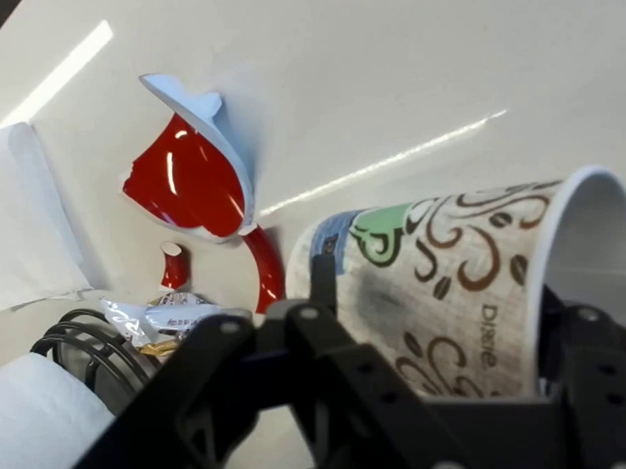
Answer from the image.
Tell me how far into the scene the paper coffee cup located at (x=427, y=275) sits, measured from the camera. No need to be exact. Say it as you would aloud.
Fifteen centimetres.
